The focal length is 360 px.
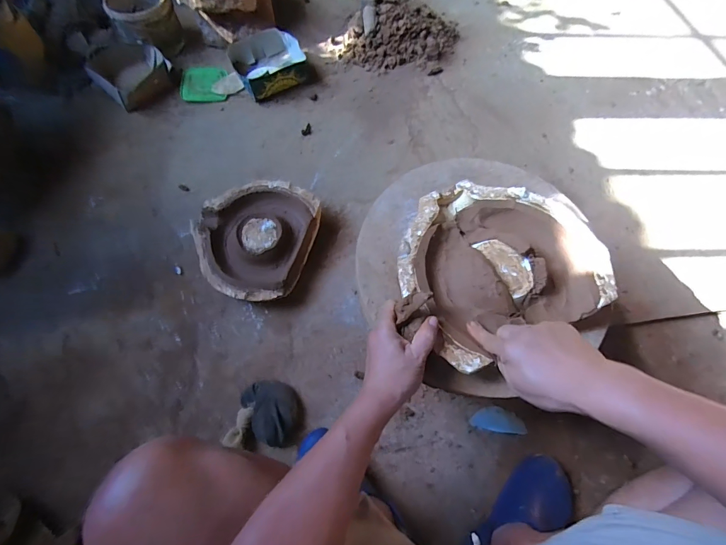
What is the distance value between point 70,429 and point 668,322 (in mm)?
1310

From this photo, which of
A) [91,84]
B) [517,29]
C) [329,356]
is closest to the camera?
[329,356]

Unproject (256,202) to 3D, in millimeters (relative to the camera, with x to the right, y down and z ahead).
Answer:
(-255, -169, 855)

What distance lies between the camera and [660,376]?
0.780 metres

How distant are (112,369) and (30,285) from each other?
29.9 centimetres

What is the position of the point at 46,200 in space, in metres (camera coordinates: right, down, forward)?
(-0.794, -0.179, 0.894)

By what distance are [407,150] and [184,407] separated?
0.838 metres

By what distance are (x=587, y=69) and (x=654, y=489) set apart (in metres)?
1.295

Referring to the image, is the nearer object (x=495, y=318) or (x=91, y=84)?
(x=495, y=318)

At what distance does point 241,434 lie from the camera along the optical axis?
696mm

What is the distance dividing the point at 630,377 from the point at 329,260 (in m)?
0.650

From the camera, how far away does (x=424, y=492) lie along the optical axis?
0.682 metres

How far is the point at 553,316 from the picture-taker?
1.652 ft

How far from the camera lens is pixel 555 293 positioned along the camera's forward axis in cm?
52.5

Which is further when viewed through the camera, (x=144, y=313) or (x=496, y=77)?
(x=496, y=77)

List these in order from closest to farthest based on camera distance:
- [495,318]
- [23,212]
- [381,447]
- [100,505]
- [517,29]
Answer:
[100,505] → [495,318] → [381,447] → [23,212] → [517,29]

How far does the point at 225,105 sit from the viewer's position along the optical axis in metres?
1.062

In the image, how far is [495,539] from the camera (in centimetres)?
57.9

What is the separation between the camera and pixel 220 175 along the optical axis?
3.184 feet

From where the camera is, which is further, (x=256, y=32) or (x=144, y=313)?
(x=256, y=32)

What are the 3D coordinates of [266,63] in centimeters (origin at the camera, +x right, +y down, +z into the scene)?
(-30.1, -65.5, 111.8)

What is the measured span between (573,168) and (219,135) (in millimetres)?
1019

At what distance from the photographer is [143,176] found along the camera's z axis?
95.6cm
